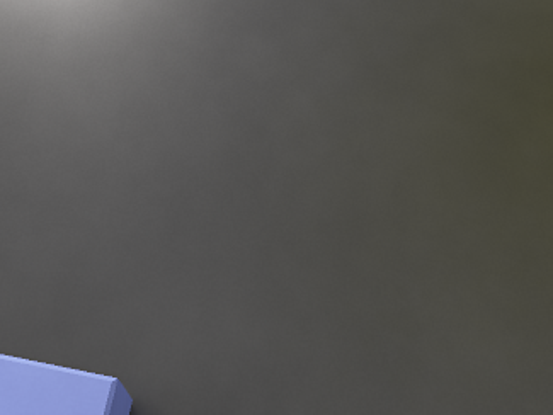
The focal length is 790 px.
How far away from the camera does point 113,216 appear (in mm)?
237

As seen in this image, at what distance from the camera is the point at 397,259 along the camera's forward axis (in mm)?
241

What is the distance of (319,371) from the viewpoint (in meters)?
0.228

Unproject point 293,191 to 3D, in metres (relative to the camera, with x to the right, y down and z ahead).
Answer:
(0.005, -0.005, 0.246)

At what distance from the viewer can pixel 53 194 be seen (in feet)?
0.781

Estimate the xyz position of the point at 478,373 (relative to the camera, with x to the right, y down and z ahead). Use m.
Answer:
(0.059, 0.048, 0.232)

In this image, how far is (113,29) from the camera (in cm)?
25.9

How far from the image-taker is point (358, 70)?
0.263 m

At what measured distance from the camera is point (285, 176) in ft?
0.811

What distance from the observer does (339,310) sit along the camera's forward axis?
9.22 inches

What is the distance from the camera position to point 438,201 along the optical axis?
0.249 meters
